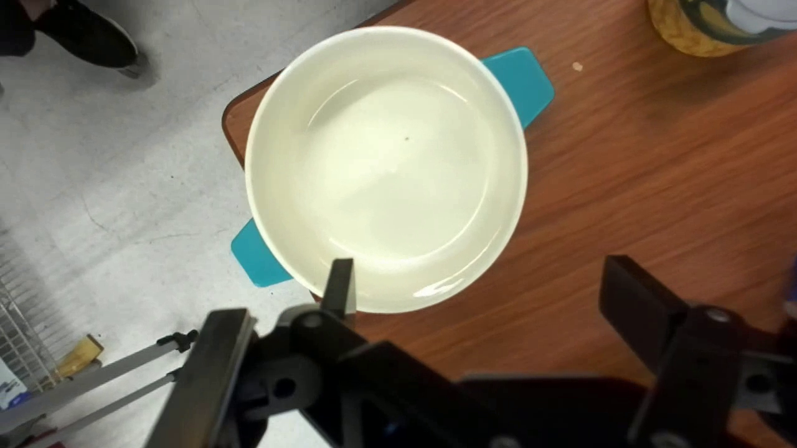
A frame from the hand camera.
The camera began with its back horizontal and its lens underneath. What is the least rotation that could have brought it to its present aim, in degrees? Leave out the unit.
9
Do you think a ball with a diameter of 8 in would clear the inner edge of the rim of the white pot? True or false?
false
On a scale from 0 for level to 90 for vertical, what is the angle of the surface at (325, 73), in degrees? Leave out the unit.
83
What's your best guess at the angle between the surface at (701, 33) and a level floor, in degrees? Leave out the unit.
85
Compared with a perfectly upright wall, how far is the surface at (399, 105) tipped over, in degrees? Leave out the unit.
86
